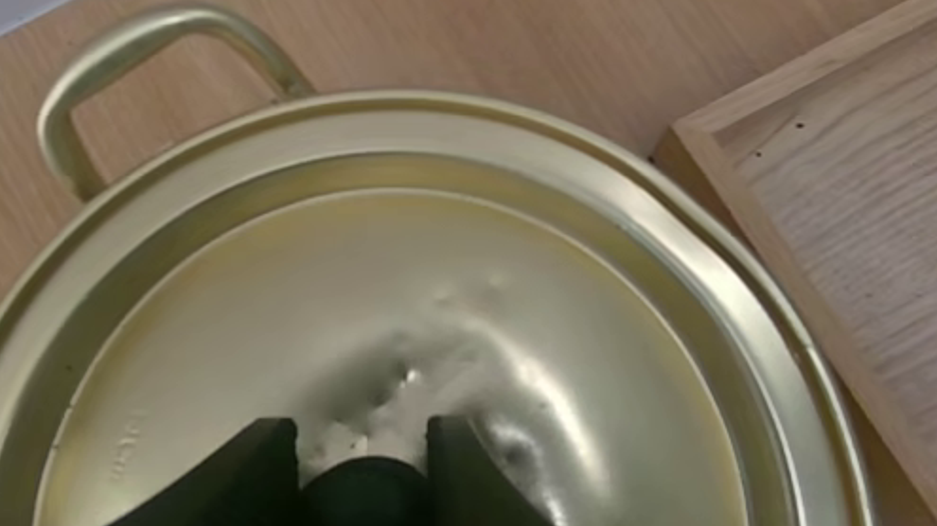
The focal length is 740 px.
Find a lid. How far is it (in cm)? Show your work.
Pixel: (358, 265)
Endpoints: (5, 301), (840, 404)
Size in the image = √((840 − 5)² + (404 − 301)²) = 841 px
Actual size ≈ 15.8 cm
Distance = focal length × actual size / size in the image = 740 × 15.8 / 841 = 13.9 cm
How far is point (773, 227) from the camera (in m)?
0.193
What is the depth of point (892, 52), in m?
0.213
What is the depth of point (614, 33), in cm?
23.6
